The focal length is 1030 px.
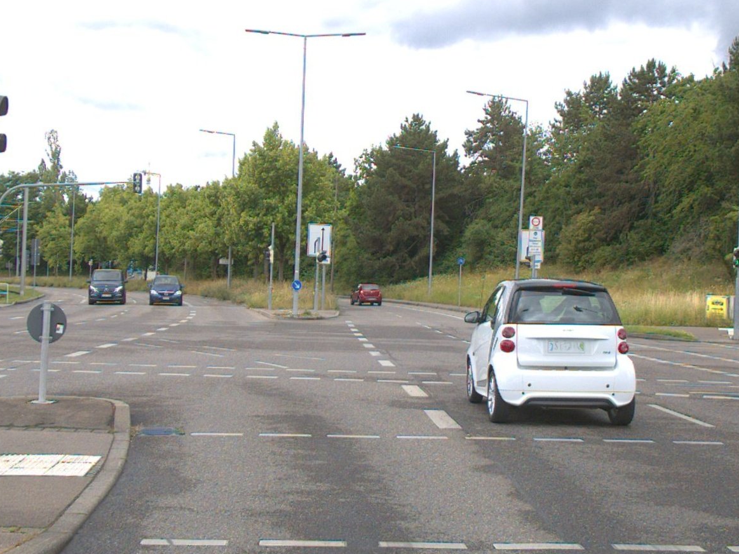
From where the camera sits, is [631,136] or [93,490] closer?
[93,490]

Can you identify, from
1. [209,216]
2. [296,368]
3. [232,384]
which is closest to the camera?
[232,384]

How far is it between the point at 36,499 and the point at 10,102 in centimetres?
297

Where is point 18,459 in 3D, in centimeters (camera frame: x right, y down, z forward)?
(-288, 142, 834)

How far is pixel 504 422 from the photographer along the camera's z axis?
10.9m

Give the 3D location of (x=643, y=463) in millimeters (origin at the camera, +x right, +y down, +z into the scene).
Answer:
(2393, 1553, 9022)

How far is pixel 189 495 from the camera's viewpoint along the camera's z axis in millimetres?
7324

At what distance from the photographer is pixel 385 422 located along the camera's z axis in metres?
11.1

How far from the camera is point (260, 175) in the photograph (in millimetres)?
62501

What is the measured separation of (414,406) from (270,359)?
26.1 ft

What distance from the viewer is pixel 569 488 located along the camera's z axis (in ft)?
25.7

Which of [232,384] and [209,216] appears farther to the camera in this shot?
[209,216]

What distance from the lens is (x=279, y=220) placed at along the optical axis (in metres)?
60.7

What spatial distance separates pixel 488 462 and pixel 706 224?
59.4m

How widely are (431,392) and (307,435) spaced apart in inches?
172

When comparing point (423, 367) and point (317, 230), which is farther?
point (317, 230)

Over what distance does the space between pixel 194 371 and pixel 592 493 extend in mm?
10401

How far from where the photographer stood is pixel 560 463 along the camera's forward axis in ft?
28.9

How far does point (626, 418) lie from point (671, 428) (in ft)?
1.56

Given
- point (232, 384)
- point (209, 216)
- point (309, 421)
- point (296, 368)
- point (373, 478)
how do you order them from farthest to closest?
point (209, 216) > point (296, 368) > point (232, 384) > point (309, 421) > point (373, 478)

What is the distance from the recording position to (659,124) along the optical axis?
6270cm

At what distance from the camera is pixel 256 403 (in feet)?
40.5

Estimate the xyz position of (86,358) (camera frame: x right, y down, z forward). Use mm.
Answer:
(-5392, 1477, 19391)
